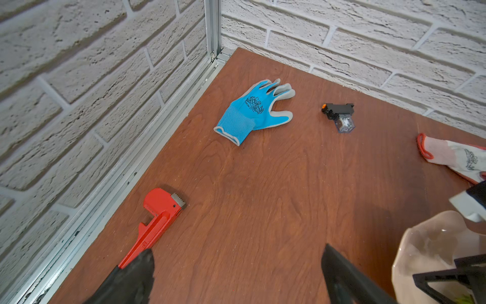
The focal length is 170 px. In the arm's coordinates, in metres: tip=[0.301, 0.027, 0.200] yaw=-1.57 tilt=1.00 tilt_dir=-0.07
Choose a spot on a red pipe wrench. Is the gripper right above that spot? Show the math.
Red pipe wrench: at (155, 220)
Spot straight below the gripper: (226, 258)
Error right in the picture ~ -0.109 m
Error up in the picture ~ 0.046 m
Picture right, in the arm's axes = (cos(yaw), sin(yaw)) = (cos(-1.57), sin(-1.57)) = (0.001, -1.000)
Picture up, in the arm's axes = (-sin(yaw), cos(yaw)) = (1.000, 0.001)
Move = error right * picture right + error up * picture up = -0.109 * (0.001, -1.000) + 0.046 * (1.000, 0.001) = (0.046, 0.109) m
Goal = tip + move = (0.301, 0.027) + (0.046, 0.109) = (0.347, 0.136) m
Length of the move = sqrt(0.046**2 + 0.109**2) = 0.118 m
Lined up (within 0.02 m)? 0.118 >= 0.02, so no
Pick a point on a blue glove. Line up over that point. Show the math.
Blue glove: at (253, 111)
Spot straight below the gripper: (226, 258)
Error right in the picture ~ 0.052 m
Error up in the picture ~ 0.273 m
Picture right, in the arm's axes = (cos(yaw), sin(yaw)) = (cos(-1.57), sin(-1.57)) = (0.001, -1.000)
Picture up, in the arm's axes = (-sin(yaw), cos(yaw)) = (1.000, 0.001)
Move = error right * picture right + error up * picture up = 0.052 * (0.001, -1.000) + 0.273 * (1.000, 0.001) = (0.273, -0.052) m
Goal = tip + move = (0.301, 0.027) + (0.273, -0.052) = (0.574, -0.025) m
Length of the move = sqrt(0.273**2 + (-0.052)**2) = 0.278 m
Lined up before the move (within 0.02 m)? 0.278 >= 0.02, so no
